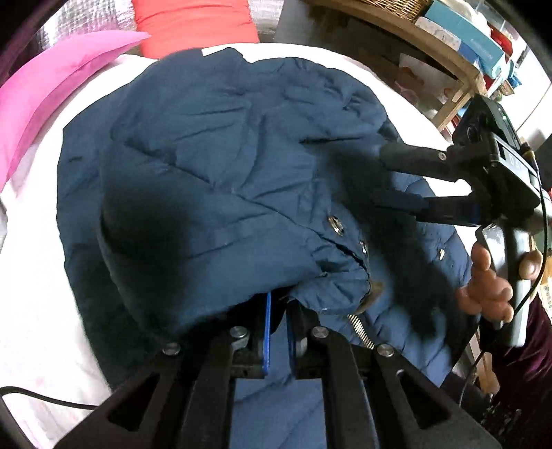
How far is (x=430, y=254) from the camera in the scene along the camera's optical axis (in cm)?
20.2

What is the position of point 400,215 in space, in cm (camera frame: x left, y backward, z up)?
(-14.0, -20.8, 2.4)

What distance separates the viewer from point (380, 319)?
0.162m

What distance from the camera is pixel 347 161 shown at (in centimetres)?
20.9

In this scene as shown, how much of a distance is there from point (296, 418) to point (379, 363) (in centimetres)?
11.0

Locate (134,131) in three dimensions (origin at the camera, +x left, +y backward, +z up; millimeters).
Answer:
(129, -143, 96)

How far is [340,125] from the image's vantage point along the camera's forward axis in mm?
223

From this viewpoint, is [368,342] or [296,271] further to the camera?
[368,342]

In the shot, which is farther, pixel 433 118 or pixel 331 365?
pixel 433 118

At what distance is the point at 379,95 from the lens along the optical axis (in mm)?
385

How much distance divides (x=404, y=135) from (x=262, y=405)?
479mm

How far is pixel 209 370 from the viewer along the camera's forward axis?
0.185ft

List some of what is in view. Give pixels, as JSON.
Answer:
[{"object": "navy quilted jacket", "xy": [220, 166]}, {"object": "pink pillow", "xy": [58, 79]}, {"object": "wooden shelf", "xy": [407, 38]}, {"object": "red cushion", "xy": [196, 24]}, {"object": "white bedspread", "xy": [31, 269]}]

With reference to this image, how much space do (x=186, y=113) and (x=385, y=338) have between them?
0.281 m

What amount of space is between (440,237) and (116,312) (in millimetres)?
348

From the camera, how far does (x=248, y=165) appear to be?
0.540ft

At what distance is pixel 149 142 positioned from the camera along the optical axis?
0.148 meters

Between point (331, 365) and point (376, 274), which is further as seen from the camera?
point (376, 274)
